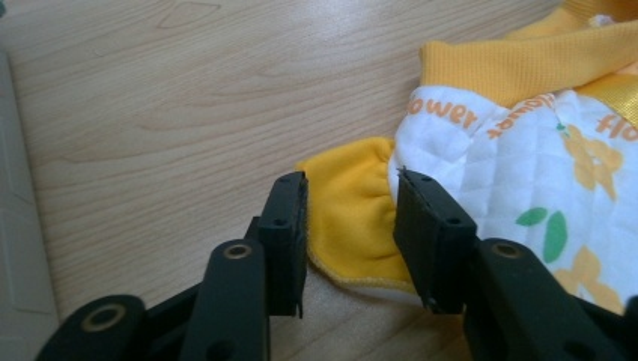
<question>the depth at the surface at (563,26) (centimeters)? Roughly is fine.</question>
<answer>14 centimetres</answer>
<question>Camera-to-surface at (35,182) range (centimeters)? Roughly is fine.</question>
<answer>12 centimetres</answer>
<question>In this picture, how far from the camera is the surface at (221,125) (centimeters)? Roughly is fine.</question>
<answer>13 centimetres</answer>
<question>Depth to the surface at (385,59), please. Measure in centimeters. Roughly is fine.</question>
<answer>15 centimetres</answer>
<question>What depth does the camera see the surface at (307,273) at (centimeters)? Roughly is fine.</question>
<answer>10 centimetres</answer>
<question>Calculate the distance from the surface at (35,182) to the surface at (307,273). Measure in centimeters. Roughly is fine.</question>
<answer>11 centimetres</answer>
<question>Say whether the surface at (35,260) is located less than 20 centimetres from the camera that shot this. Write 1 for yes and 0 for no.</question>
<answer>1</answer>
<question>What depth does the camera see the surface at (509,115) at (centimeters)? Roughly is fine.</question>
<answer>11 centimetres</answer>
